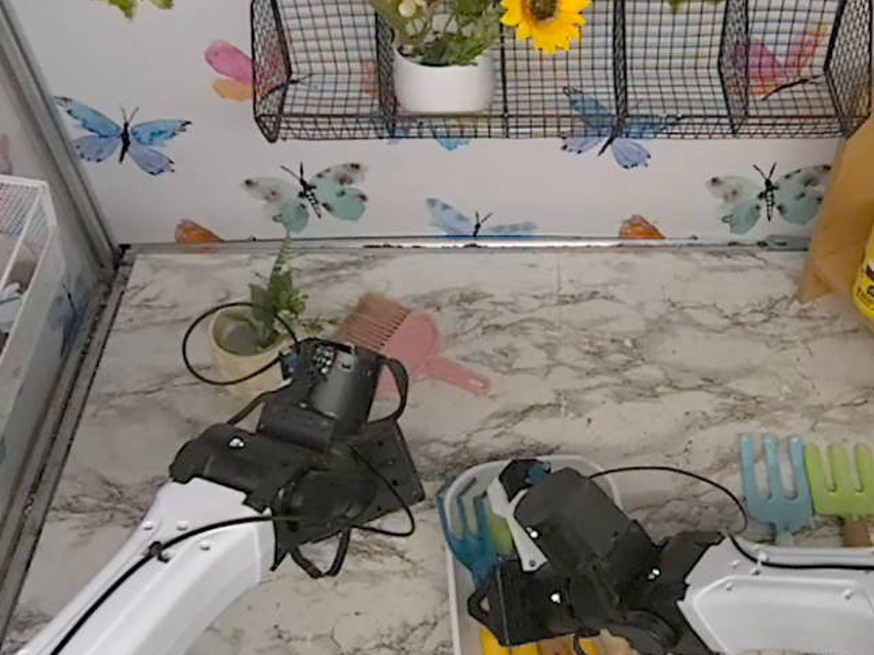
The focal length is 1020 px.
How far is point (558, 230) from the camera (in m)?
1.276
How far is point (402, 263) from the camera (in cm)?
123.8
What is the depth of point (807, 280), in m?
1.156
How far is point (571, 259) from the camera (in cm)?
123.6
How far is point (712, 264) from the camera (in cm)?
122.6
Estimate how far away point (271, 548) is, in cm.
57.1
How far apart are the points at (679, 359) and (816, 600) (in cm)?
55.4
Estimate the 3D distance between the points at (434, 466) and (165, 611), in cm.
55.1
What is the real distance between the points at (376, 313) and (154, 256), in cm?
30.4
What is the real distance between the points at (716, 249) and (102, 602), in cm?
91.3
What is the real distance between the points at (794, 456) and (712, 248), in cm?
32.6
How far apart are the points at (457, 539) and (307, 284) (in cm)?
42.8
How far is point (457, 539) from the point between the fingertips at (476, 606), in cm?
6.2
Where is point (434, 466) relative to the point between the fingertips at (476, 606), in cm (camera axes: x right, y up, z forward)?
-5.2, 10.9, 14.1
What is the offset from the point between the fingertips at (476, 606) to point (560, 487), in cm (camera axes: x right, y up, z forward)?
7.1, 12.7, -16.1
